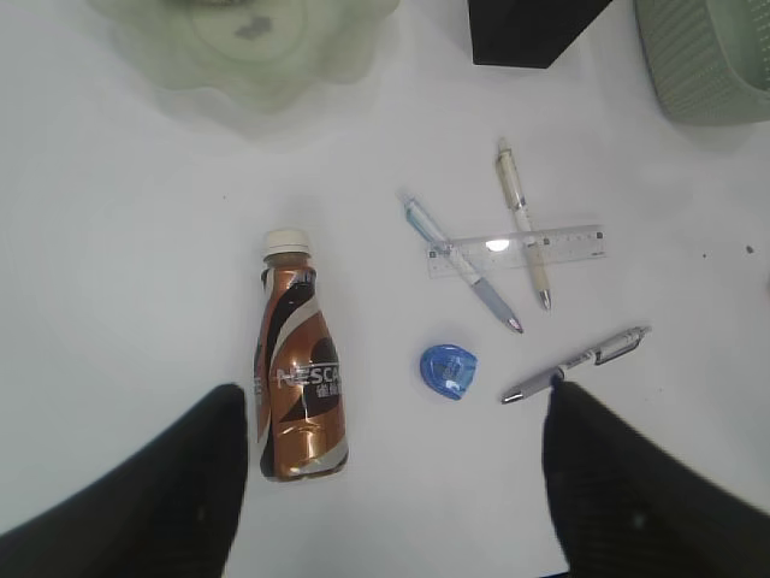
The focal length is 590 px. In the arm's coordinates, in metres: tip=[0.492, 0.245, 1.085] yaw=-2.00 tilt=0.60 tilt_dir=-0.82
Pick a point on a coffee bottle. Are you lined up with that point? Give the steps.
Coffee bottle: at (297, 363)
Spot straight below the gripper: (283, 393)
Gap right in the image ≈ 0.008 m
Gap up in the image ≈ 0.019 m
Image right, in the arm's axes = (cos(yaw), sin(yaw)) = (cos(-2.00), sin(-2.00)) = (-0.416, -0.909)
Image up, in the arm's axes = (-sin(yaw), cos(yaw)) = (0.909, -0.416)
Move = gap right × image right + gap up × image up = 0.008 × (-0.416, -0.909) + 0.019 × (0.909, -0.416) = (0.014, -0.015) m
New position = tip + move = (0.492, 0.245) + (0.014, -0.015) = (0.506, 0.230) m
Length of the move = √(0.014² + (-0.015)²) = 0.021 m
Lined up (within 0.02 m)? 0.021 ≥ 0.02, so no
